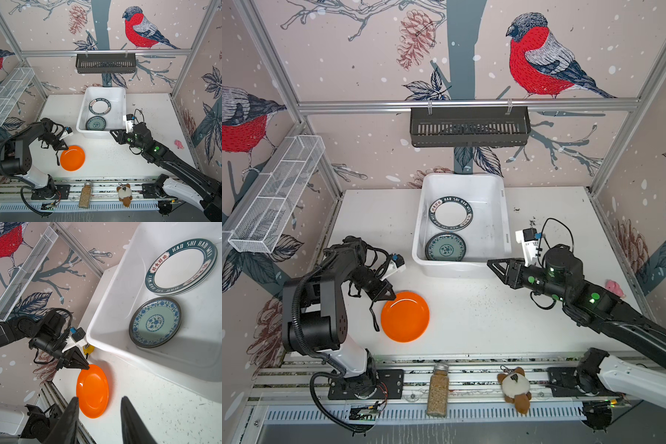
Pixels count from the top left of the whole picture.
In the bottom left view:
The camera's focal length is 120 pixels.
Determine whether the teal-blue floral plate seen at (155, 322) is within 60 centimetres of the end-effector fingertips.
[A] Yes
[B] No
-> [A]
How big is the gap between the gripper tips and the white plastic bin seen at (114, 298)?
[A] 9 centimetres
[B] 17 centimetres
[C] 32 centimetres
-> [C]
